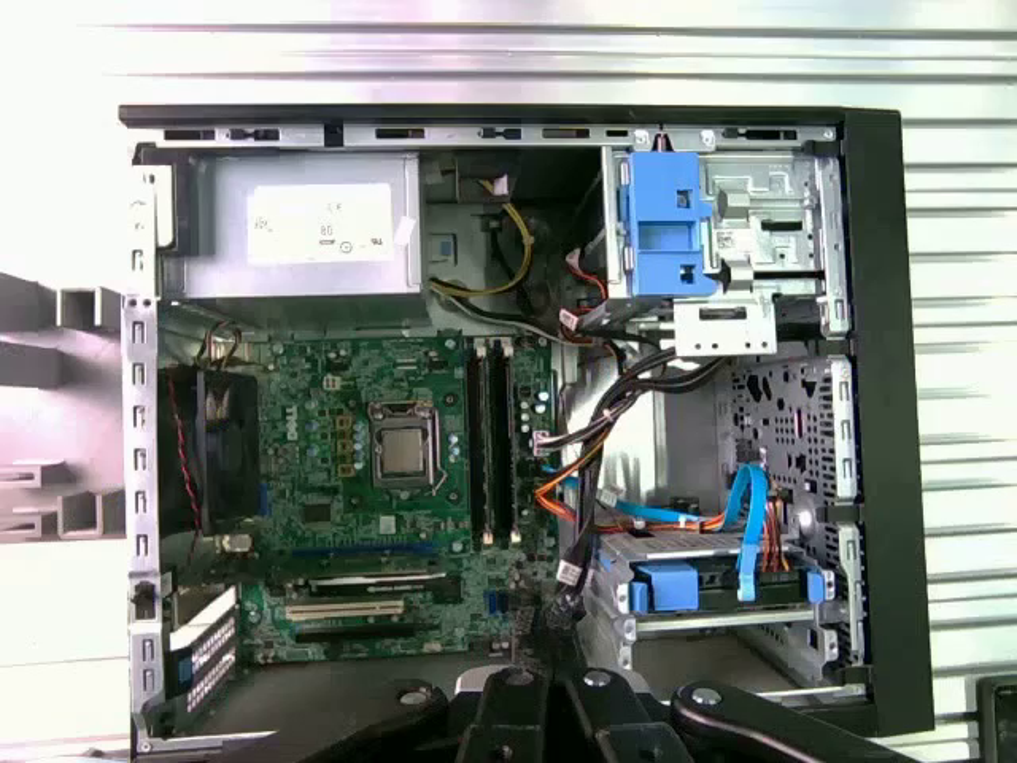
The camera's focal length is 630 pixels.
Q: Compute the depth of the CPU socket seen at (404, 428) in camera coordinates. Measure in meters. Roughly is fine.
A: 0.48 m
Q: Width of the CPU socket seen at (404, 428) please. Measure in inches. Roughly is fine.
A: 2 in
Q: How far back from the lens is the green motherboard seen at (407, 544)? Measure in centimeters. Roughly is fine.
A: 48 cm
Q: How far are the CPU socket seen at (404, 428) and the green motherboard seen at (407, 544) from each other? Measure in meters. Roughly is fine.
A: 0.09 m
